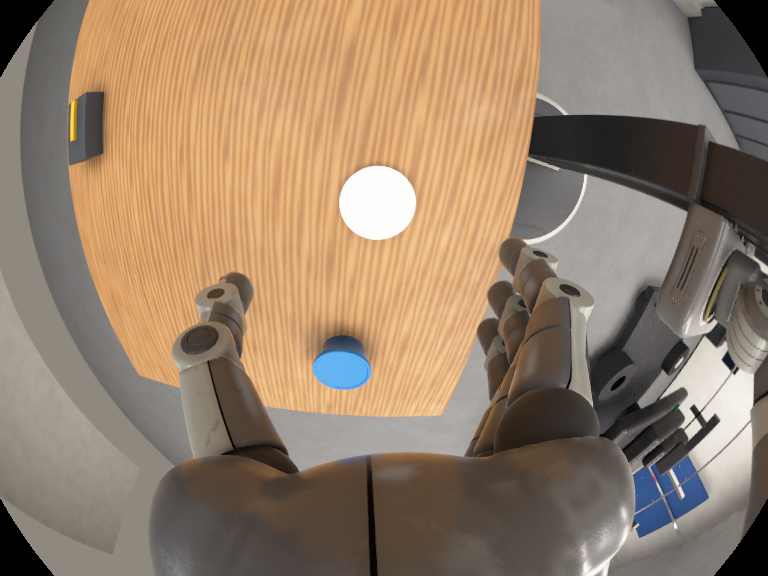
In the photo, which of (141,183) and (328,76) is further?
(141,183)

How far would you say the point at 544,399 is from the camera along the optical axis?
0.142 ft

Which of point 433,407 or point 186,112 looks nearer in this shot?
point 186,112

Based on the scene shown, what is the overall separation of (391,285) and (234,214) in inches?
10.81

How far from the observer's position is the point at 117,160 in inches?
10.37

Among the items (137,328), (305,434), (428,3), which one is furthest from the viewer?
(305,434)

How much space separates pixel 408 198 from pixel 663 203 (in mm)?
2119

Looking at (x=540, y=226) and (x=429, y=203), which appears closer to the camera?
(x=429, y=203)

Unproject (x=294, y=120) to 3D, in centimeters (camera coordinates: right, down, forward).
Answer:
(-11.9, -22.3, 28.9)

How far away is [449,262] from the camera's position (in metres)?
0.407

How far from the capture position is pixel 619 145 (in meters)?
0.301

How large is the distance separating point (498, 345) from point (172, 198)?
1.609ft

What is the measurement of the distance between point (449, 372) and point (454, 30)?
2.032 ft

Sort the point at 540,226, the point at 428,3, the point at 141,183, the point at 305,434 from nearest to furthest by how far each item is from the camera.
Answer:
the point at 428,3 < the point at 141,183 < the point at 540,226 < the point at 305,434

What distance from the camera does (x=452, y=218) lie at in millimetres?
371

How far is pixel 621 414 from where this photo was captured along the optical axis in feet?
7.330

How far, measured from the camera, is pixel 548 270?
0.330ft

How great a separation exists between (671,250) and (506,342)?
2587mm

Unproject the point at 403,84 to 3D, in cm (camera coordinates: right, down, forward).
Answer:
(2.5, -26.5, 27.2)

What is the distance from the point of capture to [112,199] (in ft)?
0.975

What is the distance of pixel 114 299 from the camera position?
1.339 ft

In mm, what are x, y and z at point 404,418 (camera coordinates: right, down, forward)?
(160, 1020, 1887)

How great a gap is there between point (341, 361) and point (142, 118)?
0.560 meters
